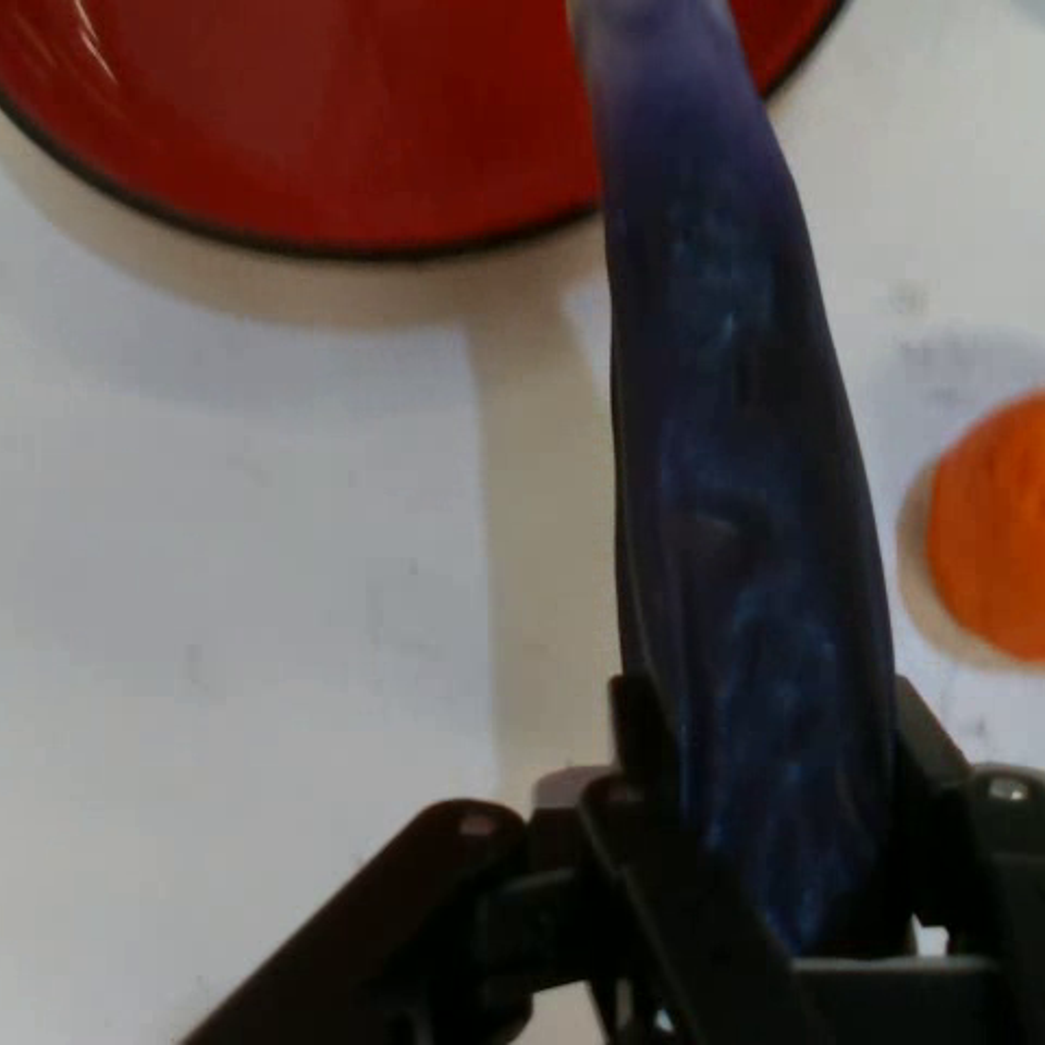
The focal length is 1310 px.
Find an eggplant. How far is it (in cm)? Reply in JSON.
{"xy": [752, 578], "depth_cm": 15.8}
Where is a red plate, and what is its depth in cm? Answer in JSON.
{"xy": [360, 129], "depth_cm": 34.4}
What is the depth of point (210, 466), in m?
0.33
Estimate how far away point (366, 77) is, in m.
0.35
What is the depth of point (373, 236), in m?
0.30
